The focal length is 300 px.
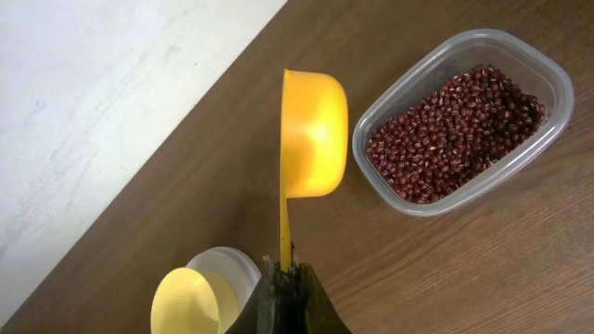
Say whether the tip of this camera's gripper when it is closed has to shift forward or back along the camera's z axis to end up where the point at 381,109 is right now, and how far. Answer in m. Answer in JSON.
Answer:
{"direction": "forward", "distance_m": 0.193}

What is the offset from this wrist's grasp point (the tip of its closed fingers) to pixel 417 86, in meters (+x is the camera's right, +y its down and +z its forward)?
(0.117, -0.111, 0.190)

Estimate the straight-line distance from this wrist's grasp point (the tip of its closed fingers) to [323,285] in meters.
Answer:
0.284

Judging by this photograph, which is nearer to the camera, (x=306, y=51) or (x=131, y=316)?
(x=306, y=51)

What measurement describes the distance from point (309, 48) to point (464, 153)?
27.1 cm

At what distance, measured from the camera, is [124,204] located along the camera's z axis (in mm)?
619

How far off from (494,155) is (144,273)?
1.851ft

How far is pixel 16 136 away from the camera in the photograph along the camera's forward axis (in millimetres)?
448

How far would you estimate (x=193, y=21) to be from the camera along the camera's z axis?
44.1 cm

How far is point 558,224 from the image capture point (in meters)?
0.255

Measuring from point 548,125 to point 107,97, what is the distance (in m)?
0.544

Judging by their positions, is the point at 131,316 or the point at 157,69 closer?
the point at 157,69

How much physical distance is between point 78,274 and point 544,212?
0.832 metres

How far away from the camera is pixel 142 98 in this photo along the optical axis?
0.498 metres

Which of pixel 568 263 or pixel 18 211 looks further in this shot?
pixel 18 211

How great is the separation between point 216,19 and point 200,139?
19.8 centimetres

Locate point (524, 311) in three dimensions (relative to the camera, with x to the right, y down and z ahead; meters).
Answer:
(0.197, 0.124, 0.256)

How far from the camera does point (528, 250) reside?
0.262 m

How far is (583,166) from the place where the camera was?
25.5 centimetres

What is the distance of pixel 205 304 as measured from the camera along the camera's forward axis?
39.1 cm

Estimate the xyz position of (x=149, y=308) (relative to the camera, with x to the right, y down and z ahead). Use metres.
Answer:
(-0.248, 0.244, 0.514)

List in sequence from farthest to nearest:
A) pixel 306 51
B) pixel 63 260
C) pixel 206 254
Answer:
pixel 63 260
pixel 306 51
pixel 206 254

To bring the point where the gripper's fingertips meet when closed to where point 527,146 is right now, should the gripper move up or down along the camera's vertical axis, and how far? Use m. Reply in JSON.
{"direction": "up", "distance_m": 0.050}

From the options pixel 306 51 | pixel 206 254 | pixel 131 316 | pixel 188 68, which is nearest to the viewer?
pixel 206 254

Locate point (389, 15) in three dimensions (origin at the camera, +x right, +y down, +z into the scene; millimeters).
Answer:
(122, -195, 385)

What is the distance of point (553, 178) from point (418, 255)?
138 millimetres

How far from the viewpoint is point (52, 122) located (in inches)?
17.98
